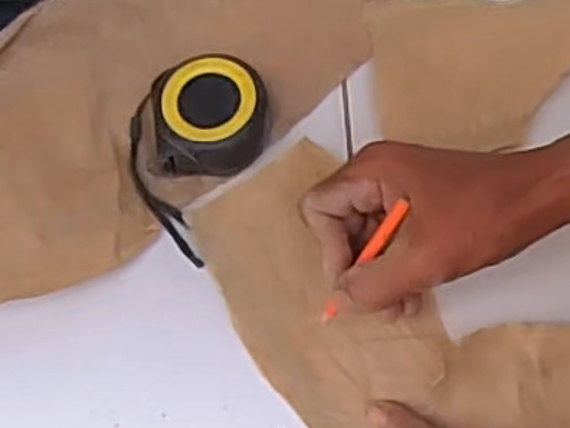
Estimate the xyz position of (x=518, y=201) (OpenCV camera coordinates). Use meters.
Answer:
(0.118, -0.006, 0.456)

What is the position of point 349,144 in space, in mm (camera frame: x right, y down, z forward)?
(41, -44, 573)

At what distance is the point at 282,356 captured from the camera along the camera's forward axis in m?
0.521

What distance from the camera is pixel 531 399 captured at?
1.677 feet

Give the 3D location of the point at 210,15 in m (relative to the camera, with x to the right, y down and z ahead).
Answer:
(-0.049, -0.131, 0.598)

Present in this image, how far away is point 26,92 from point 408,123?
23.9 centimetres

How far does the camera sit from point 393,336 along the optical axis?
1.735 ft

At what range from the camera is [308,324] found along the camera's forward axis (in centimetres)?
52.9

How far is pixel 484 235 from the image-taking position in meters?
0.458

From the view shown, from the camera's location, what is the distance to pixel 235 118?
540mm

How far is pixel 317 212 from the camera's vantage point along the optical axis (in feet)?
1.580

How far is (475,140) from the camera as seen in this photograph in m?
0.574

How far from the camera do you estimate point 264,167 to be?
0.554 m
